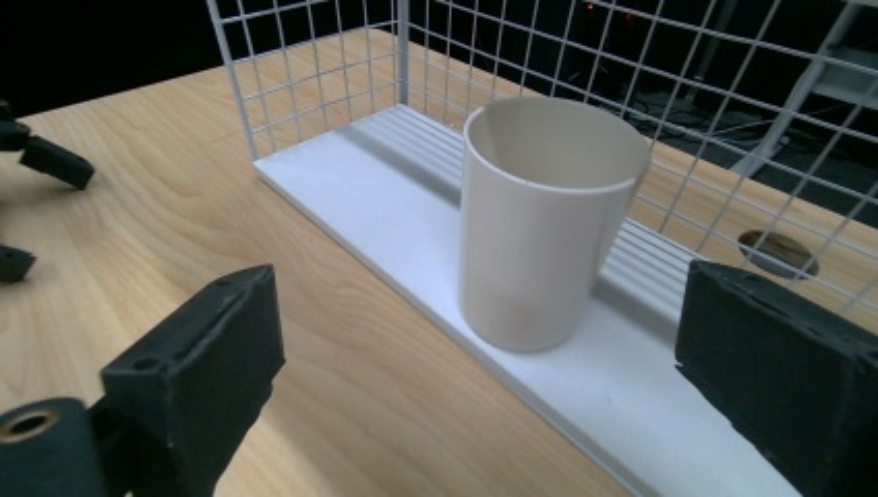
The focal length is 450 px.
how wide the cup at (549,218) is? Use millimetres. 62mm, roughly.
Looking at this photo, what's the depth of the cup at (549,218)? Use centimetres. That's 15.9cm.
